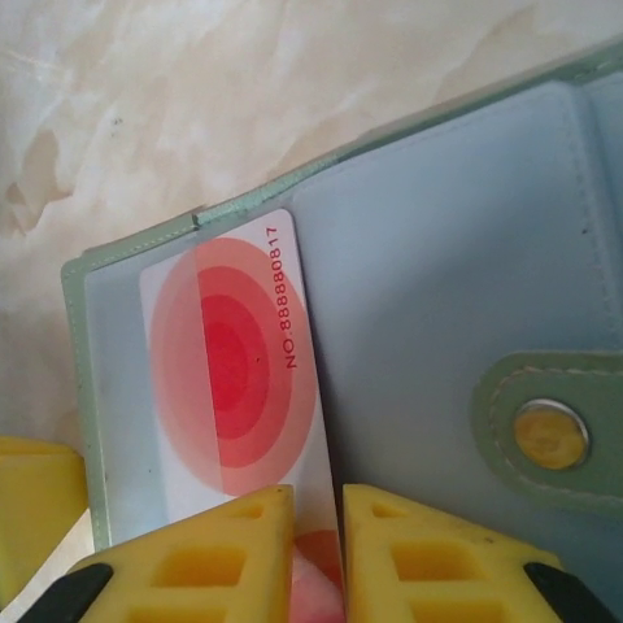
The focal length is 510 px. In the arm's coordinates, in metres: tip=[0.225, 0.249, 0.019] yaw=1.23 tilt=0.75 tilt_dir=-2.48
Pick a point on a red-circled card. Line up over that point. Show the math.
Red-circled card: at (240, 427)
Going straight down, the gripper lands at: (320, 509)
Error right in the image ≈ -0.020 m
Error up in the image ≈ 0.012 m
Image right, in the arm's axes = (cos(yaw), sin(yaw)) = (cos(1.23), sin(1.23)) = (0.334, 0.942)
Image up, in the arm's axes = (-sin(yaw), cos(yaw)) = (-0.942, 0.334)
Move = error right × image right + error up × image up = -0.020 × (0.334, 0.942) + 0.012 × (-0.942, 0.334) = (-0.018, -0.015) m
New position = tip + move = (0.225, 0.249) + (-0.018, -0.015) = (0.207, 0.234) m
Length of the move = √((-0.018)² + (-0.015)²) = 0.023 m
Lined up before moving (within 0.02 m)? 0.023 ≥ 0.02, so no
